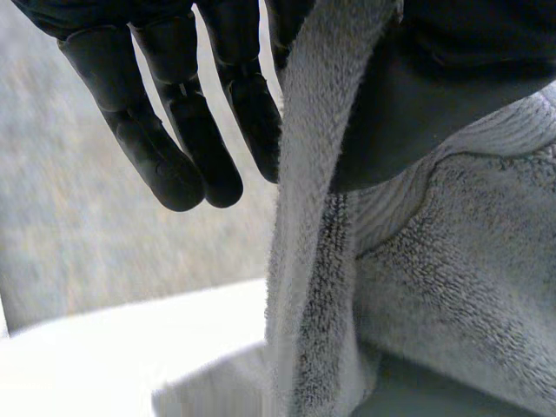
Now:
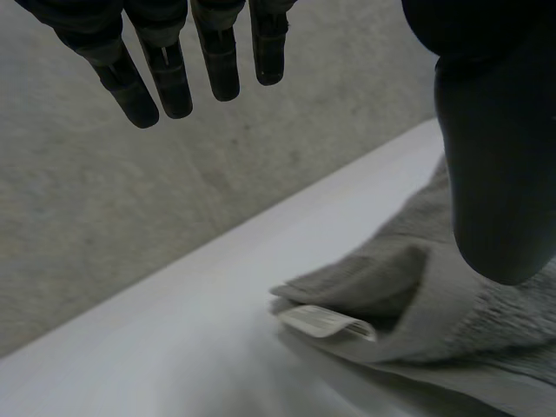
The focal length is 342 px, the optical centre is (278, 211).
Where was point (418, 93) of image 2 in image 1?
out of view
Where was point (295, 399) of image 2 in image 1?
out of view
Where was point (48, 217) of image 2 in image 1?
[204, 198]
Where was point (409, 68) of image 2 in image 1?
out of view
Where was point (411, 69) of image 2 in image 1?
out of view
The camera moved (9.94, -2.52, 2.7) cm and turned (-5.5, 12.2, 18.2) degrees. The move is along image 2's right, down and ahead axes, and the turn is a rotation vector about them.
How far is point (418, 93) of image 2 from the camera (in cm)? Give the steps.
In image 1: out of view, so can't triangulate
Depth ≈ 90.7 cm
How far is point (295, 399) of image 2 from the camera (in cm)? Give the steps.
In image 1: out of view, so can't triangulate
Depth ≈ 23.5 cm
